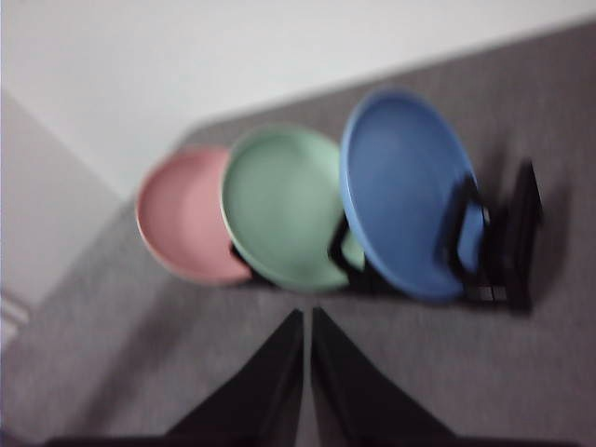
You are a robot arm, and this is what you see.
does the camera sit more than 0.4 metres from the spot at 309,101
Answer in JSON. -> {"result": true}
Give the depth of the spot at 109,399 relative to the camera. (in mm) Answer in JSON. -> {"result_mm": 542}
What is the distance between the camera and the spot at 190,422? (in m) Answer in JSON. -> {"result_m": 0.071}
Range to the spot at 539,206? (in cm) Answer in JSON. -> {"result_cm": 40.7}
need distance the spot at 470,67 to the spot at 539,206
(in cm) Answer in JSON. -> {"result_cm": 32.1}
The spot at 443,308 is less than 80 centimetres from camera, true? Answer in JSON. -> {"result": true}
